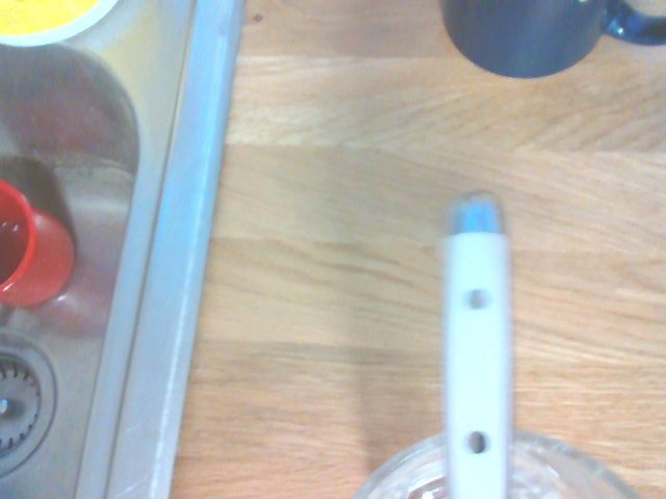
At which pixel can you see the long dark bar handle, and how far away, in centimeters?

long dark bar handle not found

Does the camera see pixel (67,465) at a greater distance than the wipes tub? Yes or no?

wipes tub not found

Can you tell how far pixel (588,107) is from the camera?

around 30.7 cm

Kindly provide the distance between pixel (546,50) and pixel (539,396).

around 15.7 cm

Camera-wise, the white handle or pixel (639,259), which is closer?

the white handle

